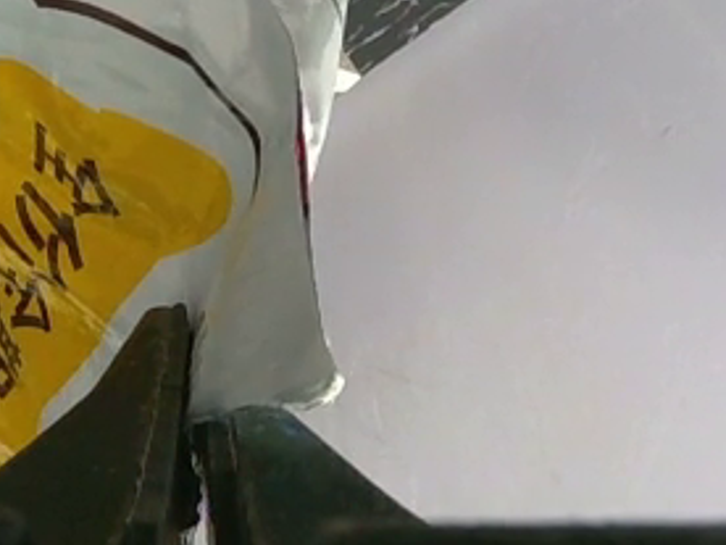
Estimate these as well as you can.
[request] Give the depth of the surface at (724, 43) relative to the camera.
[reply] 0.729 metres
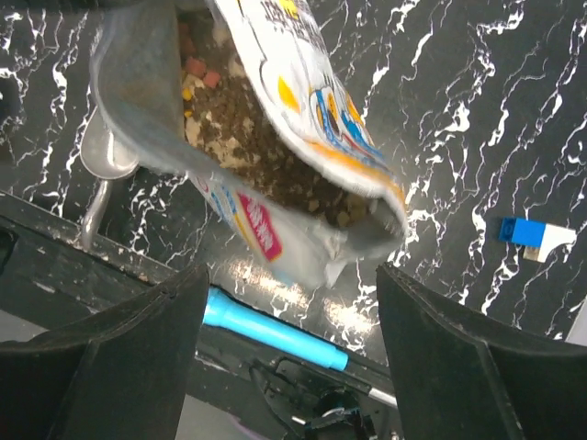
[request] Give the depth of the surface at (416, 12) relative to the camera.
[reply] 0.482 metres
